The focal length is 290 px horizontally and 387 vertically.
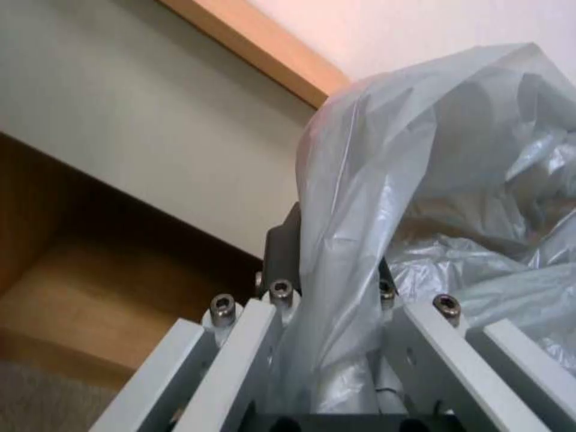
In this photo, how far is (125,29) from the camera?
23.4cm

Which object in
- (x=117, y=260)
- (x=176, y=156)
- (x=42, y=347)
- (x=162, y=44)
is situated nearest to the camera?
(x=162, y=44)

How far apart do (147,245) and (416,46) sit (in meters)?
0.596

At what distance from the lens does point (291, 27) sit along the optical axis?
0.543 m

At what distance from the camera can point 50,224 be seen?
0.441 metres

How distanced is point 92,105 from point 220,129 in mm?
113

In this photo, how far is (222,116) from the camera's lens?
266 millimetres

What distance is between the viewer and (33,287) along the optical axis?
41.0 cm

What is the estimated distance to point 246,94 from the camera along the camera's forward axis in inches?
10.20

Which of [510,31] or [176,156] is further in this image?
[510,31]

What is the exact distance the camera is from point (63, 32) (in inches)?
9.18

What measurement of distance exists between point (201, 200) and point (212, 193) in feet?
0.043

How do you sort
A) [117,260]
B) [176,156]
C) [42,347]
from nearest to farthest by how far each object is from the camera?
[176,156], [42,347], [117,260]

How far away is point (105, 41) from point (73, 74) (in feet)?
0.124

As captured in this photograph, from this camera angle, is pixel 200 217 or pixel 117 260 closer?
pixel 200 217

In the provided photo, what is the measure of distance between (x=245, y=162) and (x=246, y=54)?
0.079 m

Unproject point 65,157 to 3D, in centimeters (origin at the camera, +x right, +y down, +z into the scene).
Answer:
(-21.2, -4.1, 27.4)

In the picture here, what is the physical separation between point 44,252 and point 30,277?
4.0cm

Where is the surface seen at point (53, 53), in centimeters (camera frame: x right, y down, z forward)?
(-19.4, -10.0, 23.9)

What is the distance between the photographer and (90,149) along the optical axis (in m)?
0.272

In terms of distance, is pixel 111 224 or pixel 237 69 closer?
pixel 237 69

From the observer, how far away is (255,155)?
0.931ft

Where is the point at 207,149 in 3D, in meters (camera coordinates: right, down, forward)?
(-0.077, -0.047, 0.278)
